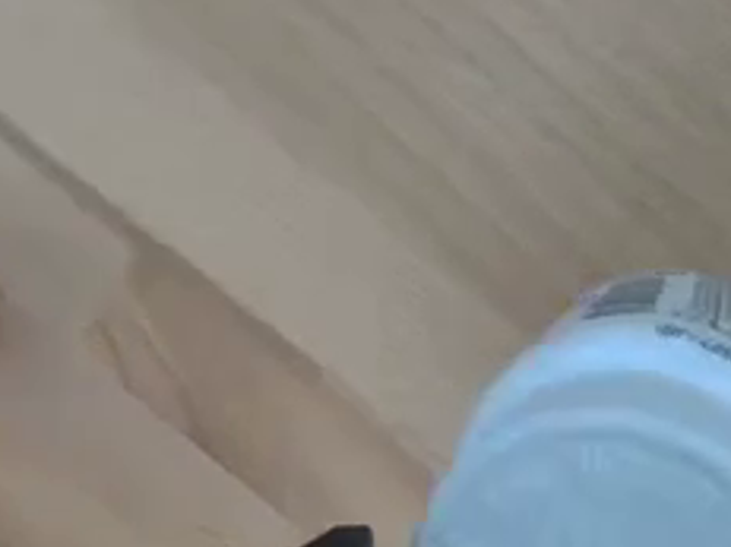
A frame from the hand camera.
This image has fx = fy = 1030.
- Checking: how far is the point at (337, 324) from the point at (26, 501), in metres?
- 0.252 metres
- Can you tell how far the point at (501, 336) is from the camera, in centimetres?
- 19.6 centimetres
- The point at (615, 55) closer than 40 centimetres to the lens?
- Yes
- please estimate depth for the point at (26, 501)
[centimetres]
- 41.1 centimetres
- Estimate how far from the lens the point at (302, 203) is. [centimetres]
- 20.5 centimetres
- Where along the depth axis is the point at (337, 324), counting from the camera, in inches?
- 8.1 inches
